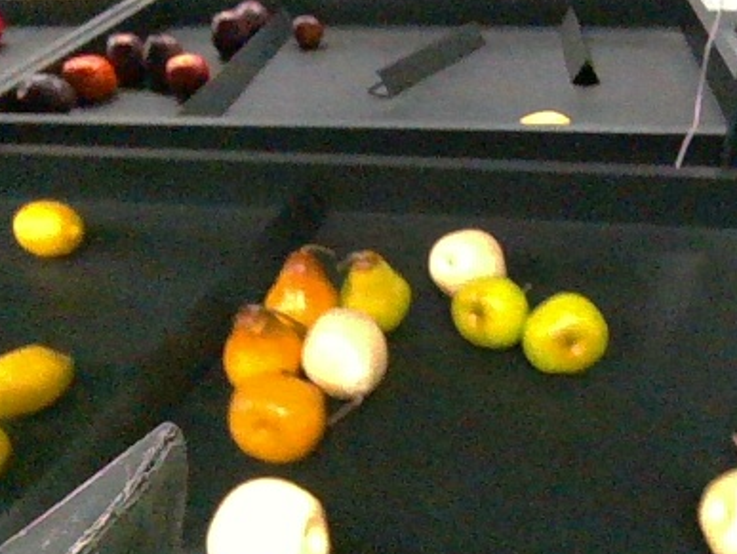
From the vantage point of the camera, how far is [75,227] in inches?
38.68

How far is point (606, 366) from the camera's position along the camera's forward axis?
718 mm

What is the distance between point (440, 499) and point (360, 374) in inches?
5.49

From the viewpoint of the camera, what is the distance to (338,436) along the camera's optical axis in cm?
66.7

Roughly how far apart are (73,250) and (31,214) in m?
0.065

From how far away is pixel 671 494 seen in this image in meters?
0.576

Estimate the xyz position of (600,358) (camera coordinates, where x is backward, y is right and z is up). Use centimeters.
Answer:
(-72.9, 22.9, -8.1)

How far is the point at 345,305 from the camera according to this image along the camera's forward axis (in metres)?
0.784

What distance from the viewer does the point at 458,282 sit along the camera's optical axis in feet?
2.623

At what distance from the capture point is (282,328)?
73.4 centimetres

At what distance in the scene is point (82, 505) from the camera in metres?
0.083

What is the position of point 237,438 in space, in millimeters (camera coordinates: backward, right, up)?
(-649, -109, -136)

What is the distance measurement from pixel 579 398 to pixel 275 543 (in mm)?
316

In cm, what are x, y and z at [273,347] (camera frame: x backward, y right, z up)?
(-71.4, -8.7, -6.5)

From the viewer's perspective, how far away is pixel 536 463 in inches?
24.53
